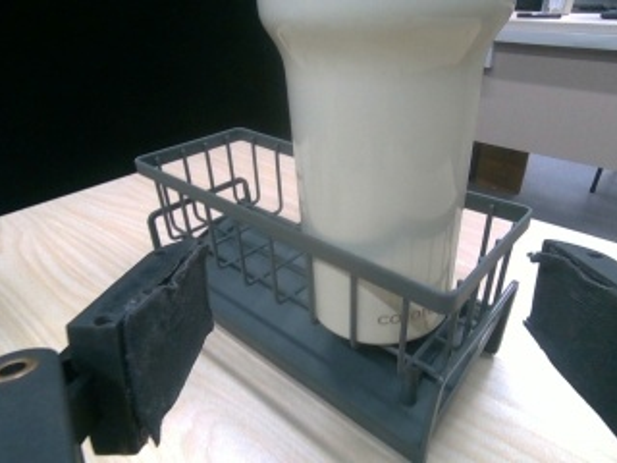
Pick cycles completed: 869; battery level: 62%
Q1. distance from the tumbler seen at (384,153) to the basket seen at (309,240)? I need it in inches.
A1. About 2.2 in, straight-line.

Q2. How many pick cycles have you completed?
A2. I have completed 869 pick cycles.

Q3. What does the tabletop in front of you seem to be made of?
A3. It seems to be made of light-coloured wood or a wood-effect laminate.

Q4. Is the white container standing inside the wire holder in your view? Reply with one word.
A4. Yes

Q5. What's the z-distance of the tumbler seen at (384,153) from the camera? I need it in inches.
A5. Depth: 6.2 in.

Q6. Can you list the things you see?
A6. I can see a white container, a dark grey wire basket with a tray under it, a light wood-grain table, and my two dark gripper fingers.

